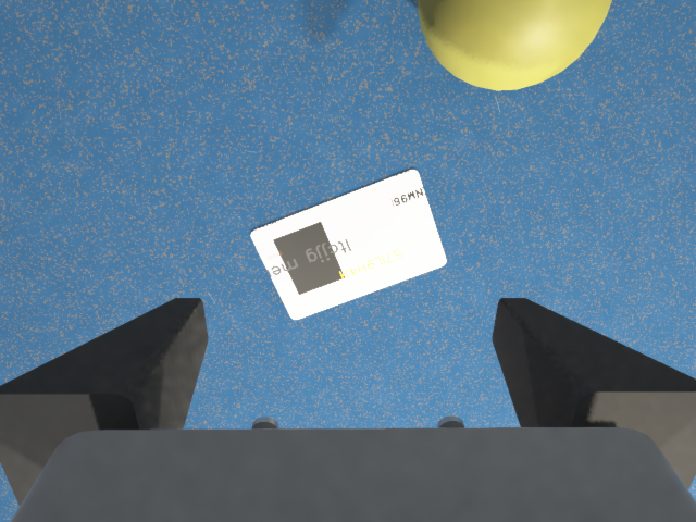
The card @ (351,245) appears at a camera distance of 25.1cm.
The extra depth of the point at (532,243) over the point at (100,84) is 4.6cm.
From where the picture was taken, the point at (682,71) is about 23.0cm away.
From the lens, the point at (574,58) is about 17.5cm away.
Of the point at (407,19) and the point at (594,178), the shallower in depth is the point at (407,19).
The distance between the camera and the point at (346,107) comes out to 22.5cm.
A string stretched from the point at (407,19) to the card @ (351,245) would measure 10.4cm.
